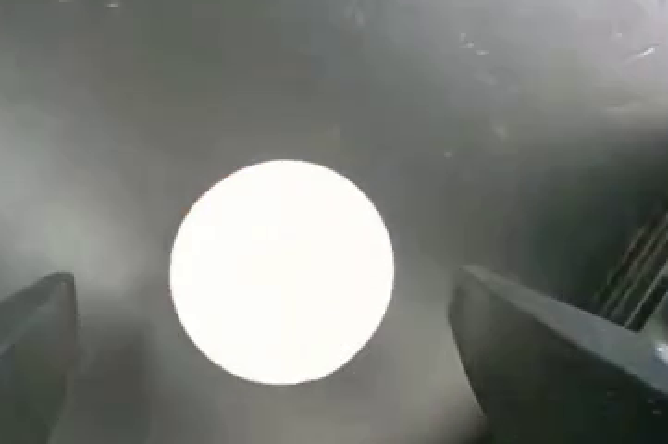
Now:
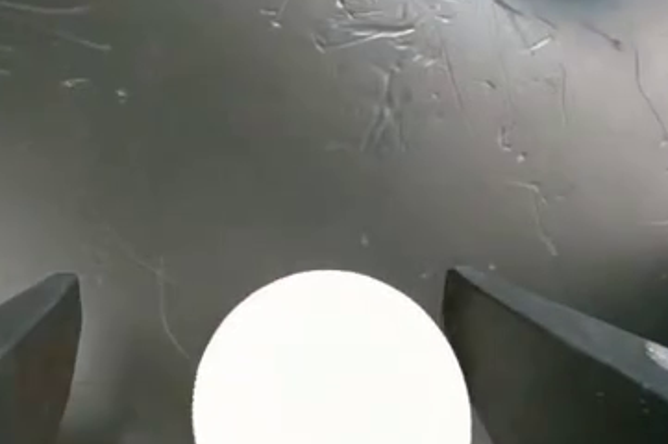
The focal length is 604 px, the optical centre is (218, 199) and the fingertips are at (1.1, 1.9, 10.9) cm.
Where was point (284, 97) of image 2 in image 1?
[264, 2]
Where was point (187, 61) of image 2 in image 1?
out of view
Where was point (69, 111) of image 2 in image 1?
[69, 26]
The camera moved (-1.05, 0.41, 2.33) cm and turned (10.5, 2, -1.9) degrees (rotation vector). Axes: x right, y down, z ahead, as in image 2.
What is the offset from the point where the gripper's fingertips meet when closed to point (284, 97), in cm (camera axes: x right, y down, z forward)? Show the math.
In image 1: (264, 2)
Lens distortion: small
Without the rotation = (264, 2) rotated by (-10.5, -2, 1.9) degrees = (246, 120)
Parallax in x = 246 - 284 = -38 px
Pixels from centre = 246 - 218 = 28 px
Depth = (focal length * move right - pixels from centre * move ahead) / parallax = (604 * (-1.05) - 28 * 2.33) / (-38) = (-634.2 - 65.24) / (-38) = -699.44 / (-38) = 18.4 cm
Right of the camera = (x - centre x) * depth / focal length = (284 - 218) * 18.4 / 604 = 2.0 cm
Down from the camera = (y - centre y) * depth / focal length = (97 - 199) * 18.4 / 604 = -3.1 cm
Offset = (right, down, depth) - fingertips = (2.0, -3.1, 18.4) - (1.1, 1.9, 10.9) = (0.9, -5.0, 7.5) cm
Between the fingers? no
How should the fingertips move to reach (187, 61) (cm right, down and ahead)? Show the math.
In image 1: out of view, so can't triangulate
Estimated depth ≈ 18.6 cm
Right of the camera = (x - centre x) * depth / focal length = (187 - 218) * 18.6 / 604 = -1.0 cm
Down from the camera = (y - centre y) * depth / focal length = (61 - 199) * 18.6 / 604 = -4.2 cm
Offset = (right, down, depth) - fingertips = (-1.0, -4.2, 18.6) - (1.1, 1.9, 10.9) = (-2.1, -6.1, 7.7) cm
Between the fingers? no
